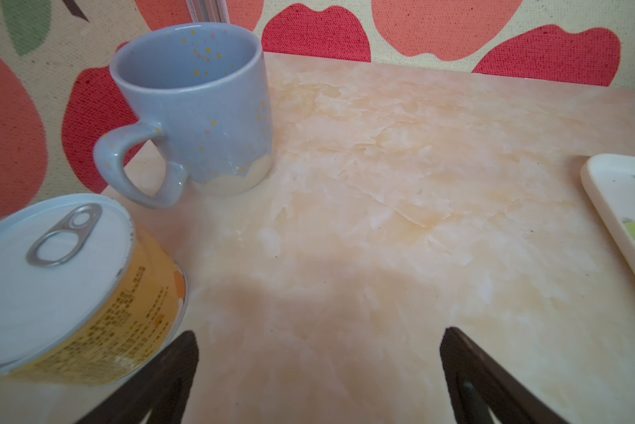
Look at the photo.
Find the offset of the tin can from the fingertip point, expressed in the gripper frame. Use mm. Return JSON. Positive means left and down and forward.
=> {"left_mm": 98, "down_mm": -14, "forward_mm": 13}
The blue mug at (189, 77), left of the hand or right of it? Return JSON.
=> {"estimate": "left"}
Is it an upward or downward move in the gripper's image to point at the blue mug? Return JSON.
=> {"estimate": "up"}
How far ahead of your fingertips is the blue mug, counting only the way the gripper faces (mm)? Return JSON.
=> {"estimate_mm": 154}
